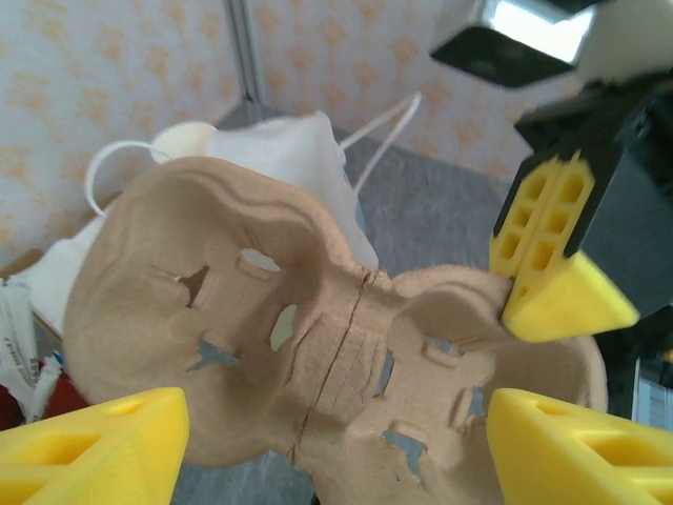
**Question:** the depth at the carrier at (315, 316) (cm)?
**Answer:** 14.7 cm

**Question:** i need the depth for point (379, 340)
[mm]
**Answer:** 145 mm

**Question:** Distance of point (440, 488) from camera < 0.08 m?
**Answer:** No

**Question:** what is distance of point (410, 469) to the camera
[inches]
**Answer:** 6.7 in

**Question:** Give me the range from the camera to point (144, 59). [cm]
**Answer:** 67.1 cm

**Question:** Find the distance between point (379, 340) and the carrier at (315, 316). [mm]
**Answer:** 24 mm

